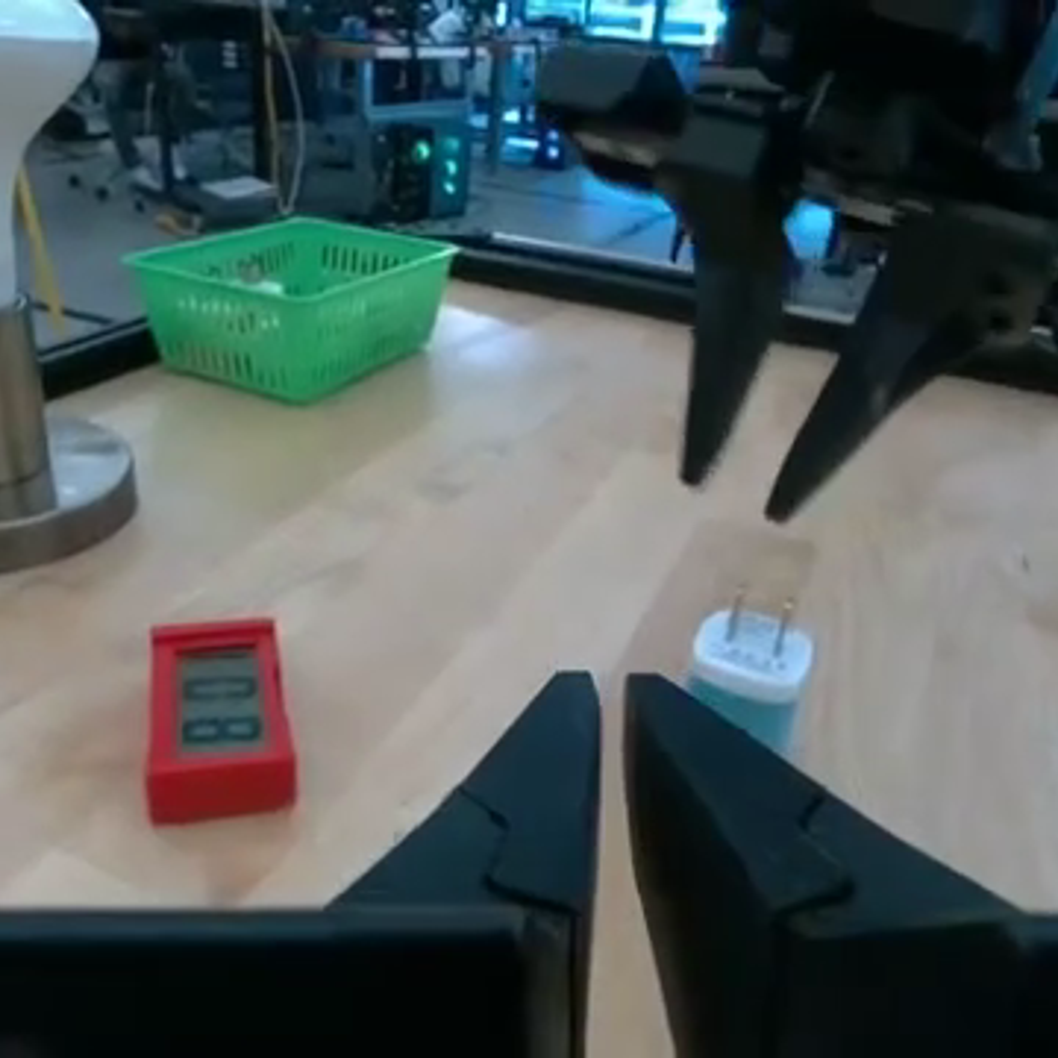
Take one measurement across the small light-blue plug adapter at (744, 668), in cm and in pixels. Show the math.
True span ≈ 2.8 cm
Edge pixels: (690, 654), (804, 684)
Apparent span = √((804 − 690)² + (684 − 654)²) = 118 px
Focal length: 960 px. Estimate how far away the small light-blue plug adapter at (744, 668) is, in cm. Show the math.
Depth = focal length × true span ÷ apparent span = 960 × 2.8 ÷ 118 = 22.8 cm
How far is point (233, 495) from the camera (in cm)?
37.2
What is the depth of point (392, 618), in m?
0.306
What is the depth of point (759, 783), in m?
0.077
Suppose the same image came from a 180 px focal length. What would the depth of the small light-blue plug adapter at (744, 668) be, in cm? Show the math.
Depth = focal length × true span ÷ apparent span = 180 × 2.8 ÷ 118 = 4.3 cm
